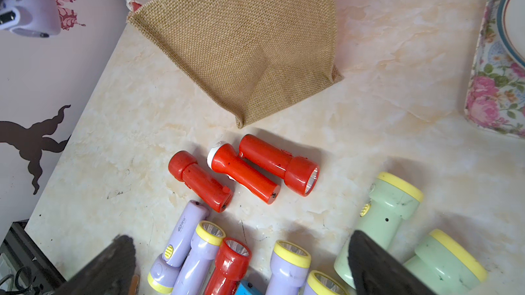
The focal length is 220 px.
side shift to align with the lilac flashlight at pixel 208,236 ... Left by 48 mm
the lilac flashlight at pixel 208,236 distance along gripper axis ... 150 mm
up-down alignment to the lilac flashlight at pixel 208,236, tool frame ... Down by 190 mm
